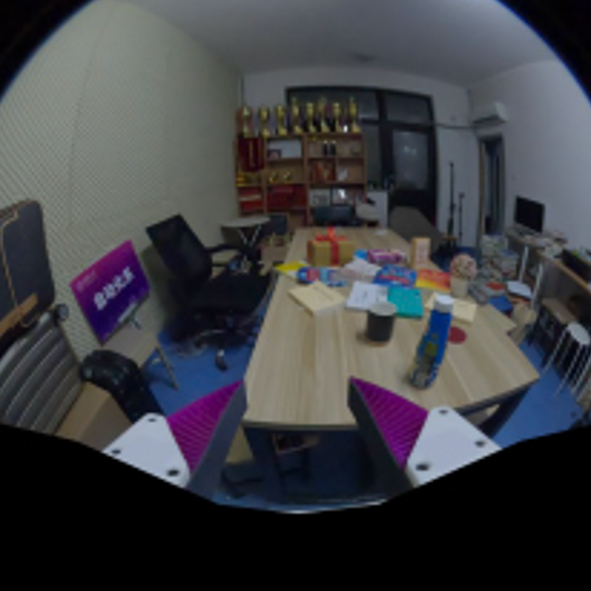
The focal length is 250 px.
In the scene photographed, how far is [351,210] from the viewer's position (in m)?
2.630

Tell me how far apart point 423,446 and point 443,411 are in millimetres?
28

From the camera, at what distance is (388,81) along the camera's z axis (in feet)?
8.378

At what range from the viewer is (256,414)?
46.9cm

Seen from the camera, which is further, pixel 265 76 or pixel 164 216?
pixel 265 76

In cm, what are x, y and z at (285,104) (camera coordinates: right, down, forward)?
(-16.5, -283.0, 292.6)

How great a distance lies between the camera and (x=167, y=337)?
190.5cm

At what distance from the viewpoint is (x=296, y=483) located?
0.940 m

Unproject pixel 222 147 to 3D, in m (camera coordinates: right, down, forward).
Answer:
(-0.940, -1.859, 2.679)

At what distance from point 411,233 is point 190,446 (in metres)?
3.163

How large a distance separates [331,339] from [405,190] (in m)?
3.542

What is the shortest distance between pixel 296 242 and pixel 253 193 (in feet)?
6.979

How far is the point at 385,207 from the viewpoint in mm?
3406

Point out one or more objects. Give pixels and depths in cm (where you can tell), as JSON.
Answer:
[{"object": "long wooden table", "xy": [317, 368], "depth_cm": 59.5}, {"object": "purple sign", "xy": [110, 288], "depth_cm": 120.9}, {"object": "monitor", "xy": [529, 219]}, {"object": "grey chair", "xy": [27, 368]}, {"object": "desk", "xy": [552, 276]}, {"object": "black office chair", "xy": [185, 262], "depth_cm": 161.2}]

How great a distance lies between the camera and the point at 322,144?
300.9 cm

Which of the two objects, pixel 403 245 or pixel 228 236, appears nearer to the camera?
pixel 403 245

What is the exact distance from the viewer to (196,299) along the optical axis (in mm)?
1601

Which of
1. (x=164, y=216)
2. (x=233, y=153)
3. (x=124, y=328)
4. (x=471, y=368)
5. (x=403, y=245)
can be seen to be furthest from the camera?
(x=233, y=153)
